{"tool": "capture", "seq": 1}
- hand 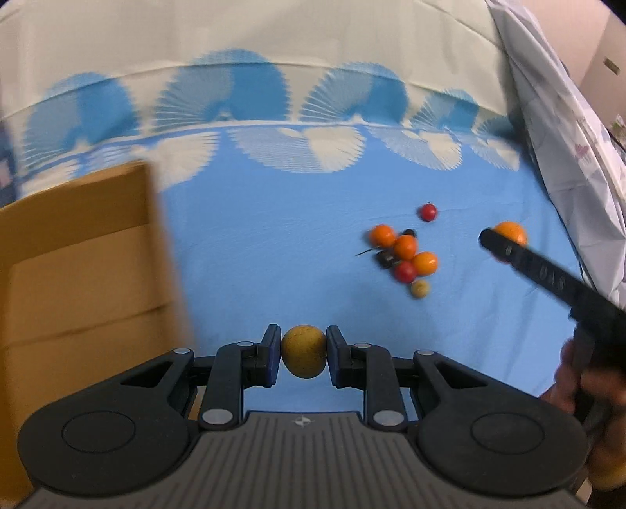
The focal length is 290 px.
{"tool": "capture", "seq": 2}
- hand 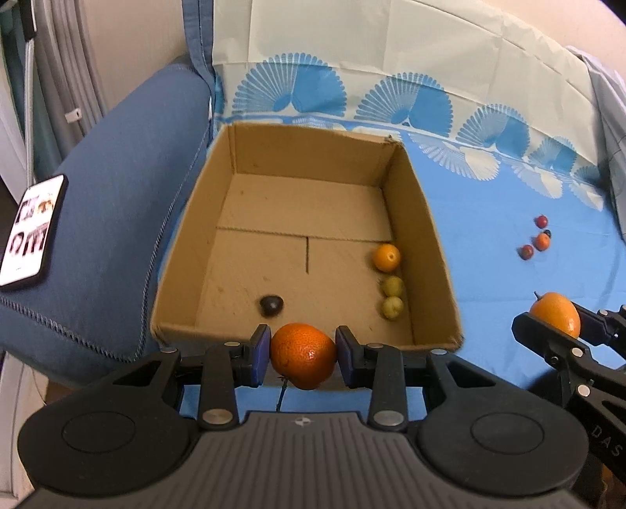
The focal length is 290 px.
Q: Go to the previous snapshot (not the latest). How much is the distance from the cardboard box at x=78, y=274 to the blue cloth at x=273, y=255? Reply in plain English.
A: A straight line from the cardboard box at x=78, y=274 to the blue cloth at x=273, y=255 would be 271 millimetres long.
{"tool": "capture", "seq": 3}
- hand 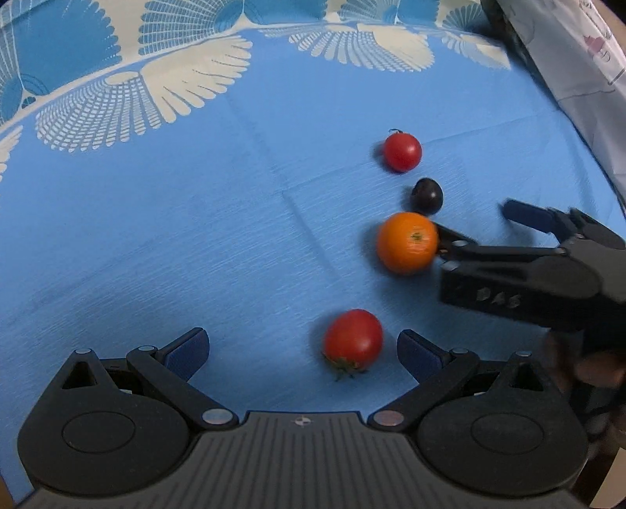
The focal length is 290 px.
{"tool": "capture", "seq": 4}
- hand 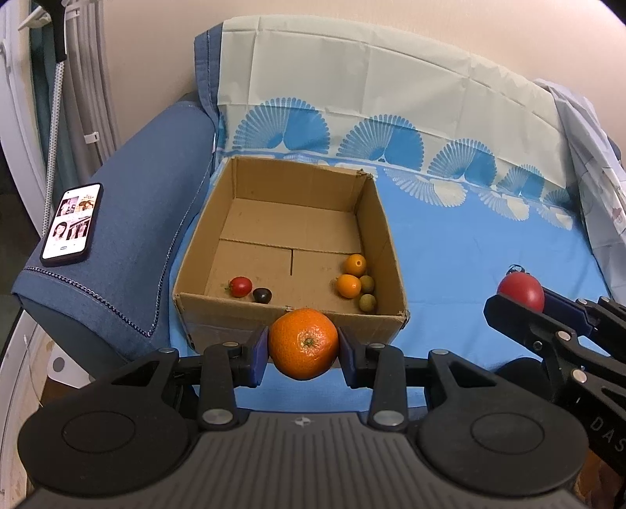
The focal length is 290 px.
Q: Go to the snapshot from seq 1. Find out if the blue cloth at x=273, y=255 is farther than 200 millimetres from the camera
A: Yep
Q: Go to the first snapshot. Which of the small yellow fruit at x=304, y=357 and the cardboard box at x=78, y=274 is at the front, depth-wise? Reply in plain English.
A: Comparing how far the small yellow fruit at x=304, y=357 and the cardboard box at x=78, y=274 are from the camera, the nearer is the small yellow fruit.
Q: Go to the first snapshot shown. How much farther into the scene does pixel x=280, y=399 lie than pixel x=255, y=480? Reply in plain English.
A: From the viewpoint, pixel x=280, y=399 is farther than pixel x=255, y=480 by approximately 249 millimetres.
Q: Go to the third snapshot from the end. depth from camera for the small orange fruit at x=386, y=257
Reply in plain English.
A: The small orange fruit at x=386, y=257 has a depth from the camera of 373 millimetres.
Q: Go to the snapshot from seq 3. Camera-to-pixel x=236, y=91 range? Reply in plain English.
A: Measured from the camera, pixel x=236, y=91 is 228 millimetres away.
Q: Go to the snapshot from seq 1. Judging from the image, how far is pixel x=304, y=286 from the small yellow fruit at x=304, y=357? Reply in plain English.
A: A string stretched from pixel x=304, y=286 to the small yellow fruit at x=304, y=357 would measure 247 millimetres.
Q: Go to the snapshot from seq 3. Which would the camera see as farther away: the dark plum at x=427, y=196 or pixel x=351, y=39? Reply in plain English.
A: Between the dark plum at x=427, y=196 and pixel x=351, y=39, the one lying at greater depth is pixel x=351, y=39.
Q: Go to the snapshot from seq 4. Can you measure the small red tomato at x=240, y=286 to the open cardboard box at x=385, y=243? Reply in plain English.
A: The small red tomato at x=240, y=286 and the open cardboard box at x=385, y=243 sit about 231 millimetres from each other.
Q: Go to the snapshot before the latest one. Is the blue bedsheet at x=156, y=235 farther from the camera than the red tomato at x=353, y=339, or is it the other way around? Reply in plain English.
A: Of the blue bedsheet at x=156, y=235 and the red tomato at x=353, y=339, the one farther from the camera is the blue bedsheet.
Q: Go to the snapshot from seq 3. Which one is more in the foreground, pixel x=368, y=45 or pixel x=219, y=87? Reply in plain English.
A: In the depth comparison of pixel x=368, y=45 and pixel x=219, y=87, the closer one is pixel x=219, y=87.
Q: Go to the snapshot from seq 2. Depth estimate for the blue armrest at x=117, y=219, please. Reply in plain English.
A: The picture puts the blue armrest at x=117, y=219 at a depth of 290 millimetres.
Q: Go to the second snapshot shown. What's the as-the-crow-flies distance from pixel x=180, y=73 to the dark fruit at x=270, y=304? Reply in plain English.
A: The 3D distance between pixel x=180, y=73 and the dark fruit at x=270, y=304 comes to 570 millimetres.
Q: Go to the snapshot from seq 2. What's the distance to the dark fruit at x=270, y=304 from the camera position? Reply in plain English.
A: Judging by eye, the dark fruit at x=270, y=304 is 331 millimetres from the camera.
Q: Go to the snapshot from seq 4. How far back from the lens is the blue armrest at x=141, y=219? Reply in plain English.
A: The range from the camera to the blue armrest at x=141, y=219 is 387 millimetres.
